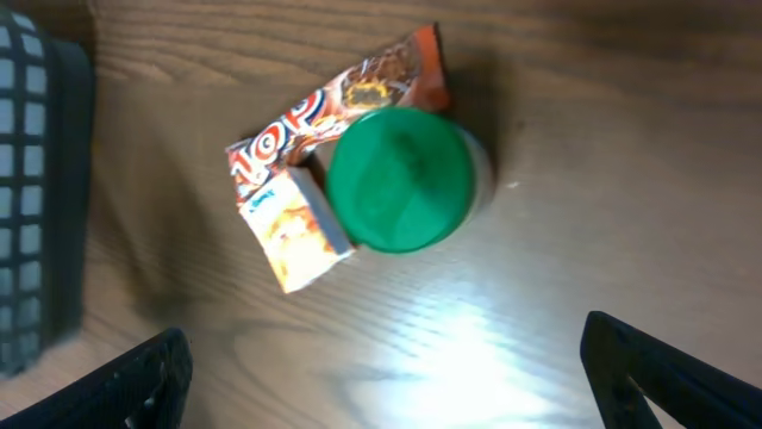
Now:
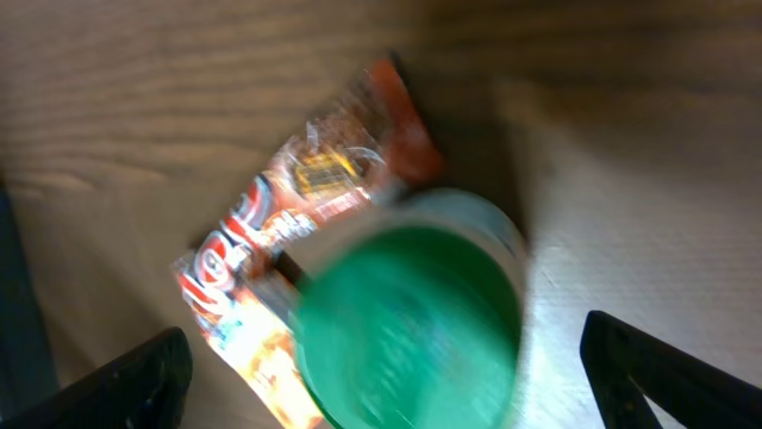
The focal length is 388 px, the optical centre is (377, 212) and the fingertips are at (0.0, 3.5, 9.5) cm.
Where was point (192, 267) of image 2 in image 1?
[248, 146]
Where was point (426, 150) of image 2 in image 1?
[441, 91]
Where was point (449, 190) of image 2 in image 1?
[451, 121]
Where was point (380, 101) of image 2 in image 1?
[418, 55]
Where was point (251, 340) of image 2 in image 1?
[277, 208]
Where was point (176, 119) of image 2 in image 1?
[261, 39]
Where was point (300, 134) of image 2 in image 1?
[358, 66]
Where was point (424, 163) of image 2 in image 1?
[437, 100]
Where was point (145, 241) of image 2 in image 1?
[205, 130]
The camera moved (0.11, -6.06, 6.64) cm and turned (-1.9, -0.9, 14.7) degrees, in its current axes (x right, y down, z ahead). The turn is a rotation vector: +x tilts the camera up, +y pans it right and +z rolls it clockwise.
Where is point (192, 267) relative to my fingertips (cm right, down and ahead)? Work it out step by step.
Match in image 1: (248, 146)
Lens distortion: small
With the camera's turn undone = (248, 146) rotated by (1.9, 0.9, -14.7) degrees = (240, 167)
Shift in y = 167 - 267 = -100 px
Pixels from centre = 167 - 212 = -45 px
Depth = (focal length * move down - pixels from centre * move ahead) / shift = (388 * (-6.06) - (-45) * 6.64) / (-100) = (-2351.28 - (-298.8)) / (-100) = -2052.48 / (-100) = 20.5 cm
Right of the camera = (x - centre x) * depth / focal length = (192 - 377) * 20.5 / 388 = -9.8 cm
Down from the camera = (y - centre y) * depth / focal length = (267 - 212) * 20.5 / 388 = 2.9 cm
Offset = (right, down, depth) - fingertips = (-9.8, 2.9, 20.5) - (0.0, 3.5, 9.5) = (-9.8, -0.6, 11.0) cm
Between the fingers? no
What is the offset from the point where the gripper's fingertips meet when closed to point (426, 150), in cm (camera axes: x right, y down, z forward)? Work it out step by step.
Match in image 1: (441, 91)
Lens distortion: small
With the camera's turn undone = (441, 91) rotated by (1.9, 0.9, -14.7) degrees = (413, 63)
Shift in y = 63 - 150 = -87 px
Pixels from centre = 63 - 212 = -149 px
Depth = (focal length * move down - pixels from centre * move ahead) / shift = (388 * (-6.06) - (-149) * 6.64) / (-87) = (-2351.28 - (-989.36)) / (-87) = -1361.92 / (-87) = 15.7 cm
Right of the camera = (x - centre x) * depth / focal length = (426 - 377) * 15.7 / 388 = 2.0 cm
Down from the camera = (y - centre y) * depth / focal length = (150 - 212) * 15.7 / 388 = -2.5 cm
Offset = (right, down, depth) - fingertips = (2.0, -2.5, 15.7) - (0.0, 3.5, 9.5) = (2.0, -6.0, 6.2) cm
Between the fingers? no
